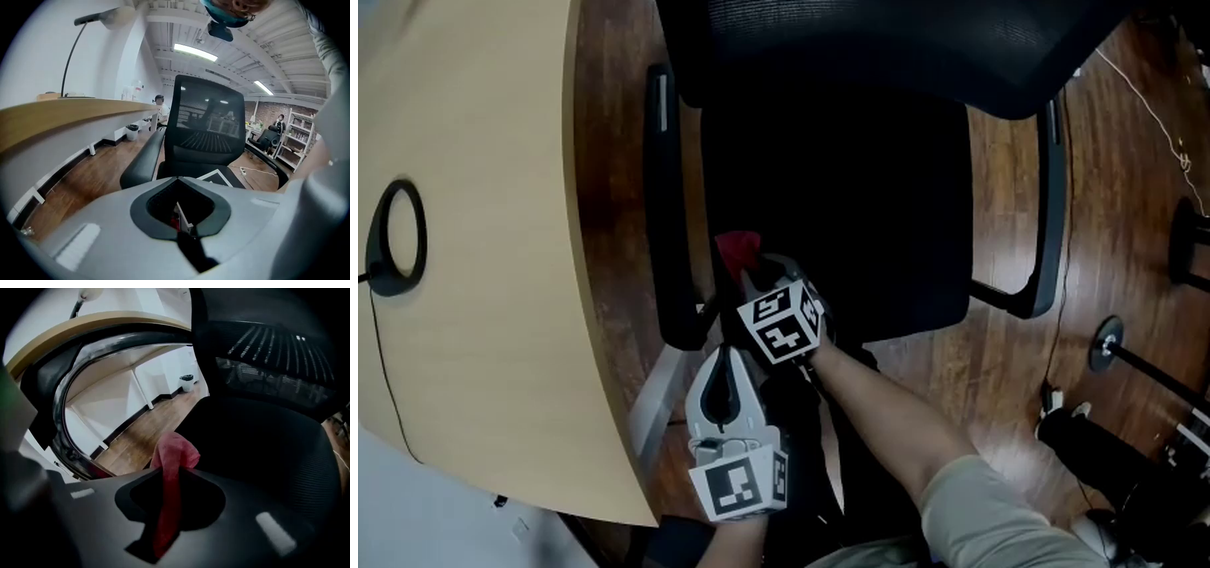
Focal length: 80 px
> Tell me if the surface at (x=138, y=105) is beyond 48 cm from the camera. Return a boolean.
False
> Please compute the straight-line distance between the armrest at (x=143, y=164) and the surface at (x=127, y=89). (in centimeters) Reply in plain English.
approx 73.6 cm
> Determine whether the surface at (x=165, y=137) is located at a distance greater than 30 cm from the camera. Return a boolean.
True
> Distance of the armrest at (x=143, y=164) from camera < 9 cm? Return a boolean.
False
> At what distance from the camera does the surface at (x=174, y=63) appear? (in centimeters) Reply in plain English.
Around 309.0 cm.
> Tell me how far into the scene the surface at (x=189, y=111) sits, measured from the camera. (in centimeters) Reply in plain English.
The surface at (x=189, y=111) sits about 42.0 cm away.
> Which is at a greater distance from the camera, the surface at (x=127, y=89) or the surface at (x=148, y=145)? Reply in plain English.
The surface at (x=127, y=89) is further.
